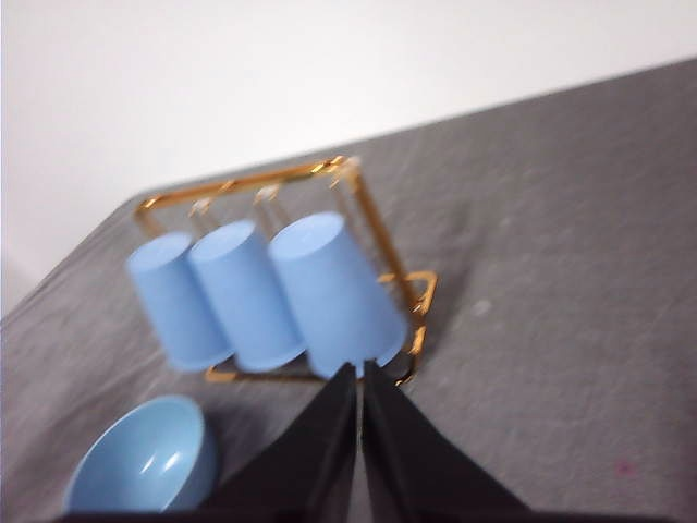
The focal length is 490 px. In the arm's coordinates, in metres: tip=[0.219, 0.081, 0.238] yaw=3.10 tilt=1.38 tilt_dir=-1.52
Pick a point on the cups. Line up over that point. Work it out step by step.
Cups: at (332, 288)
Where the gripper would land: below the picture
Offset right in the picture ≈ -0.062 m
Offset up in the picture ≈ 0.184 m
Picture right, in the arm's axes = (cos(yaw), sin(yaw)) = (cos(3.10), sin(3.10)) = (-0.999, 0.042)
Picture up, in the arm's axes = (-sin(yaw), cos(yaw)) = (-0.042, -0.999)
Move = offset right × picture right + offset up × picture up = -0.062 × (-0.999, 0.042) + 0.184 × (-0.042, -0.999) = (0.054, -0.186) m
Goal = tip + move = (0.219, 0.081) + (0.054, -0.186) = (0.273, -0.105) m
Length of the move = √(0.054² + (-0.186)²) = 0.194 m
Lined up to begin with (within 0.02 m)? 0.194 ≥ 0.02, so no
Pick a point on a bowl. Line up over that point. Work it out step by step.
Bowl: at (143, 459)
Where the gripper would land: below the picture
Offset right in the picture ≈ -0.284 m
Offset up in the picture ≈ 0.173 m
Picture right, in the arm's axes = (cos(yaw), sin(yaw)) = (cos(3.10), sin(3.10)) = (-0.999, 0.042)
Picture up, in the arm's axes = (-sin(yaw), cos(yaw)) = (-0.042, -0.999)
Move = offset right × picture right + offset up × picture up = -0.284 × (-0.999, 0.042) + 0.173 × (-0.042, -0.999) = (0.276, -0.185) m
Goal = tip + move = (0.219, 0.081) + (0.276, -0.185) = (0.495, -0.104) m
Length of the move = √(0.276² + (-0.185)²) = 0.332 m
Lined up to begin with (within 0.02 m)? 0.332 ≥ 0.02, so no
